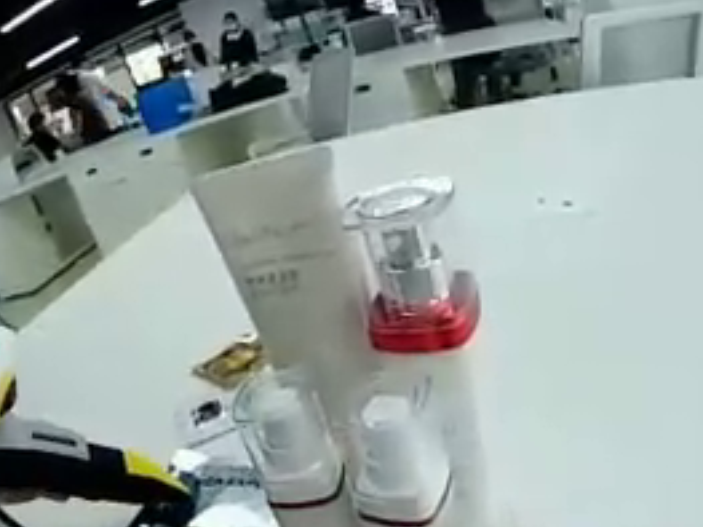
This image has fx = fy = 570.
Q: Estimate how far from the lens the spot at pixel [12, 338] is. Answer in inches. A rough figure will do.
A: The spot at pixel [12, 338] sits about 9in away.
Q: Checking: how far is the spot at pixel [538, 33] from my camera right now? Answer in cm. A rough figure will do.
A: Roughly 256cm.
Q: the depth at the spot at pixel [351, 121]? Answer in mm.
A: The spot at pixel [351, 121] sits about 2291mm away.
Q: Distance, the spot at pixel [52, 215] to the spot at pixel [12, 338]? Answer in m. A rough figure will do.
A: I'd say 3.74m.
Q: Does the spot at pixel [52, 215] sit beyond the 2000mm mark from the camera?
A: Yes
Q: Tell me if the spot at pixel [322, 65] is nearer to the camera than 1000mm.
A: No
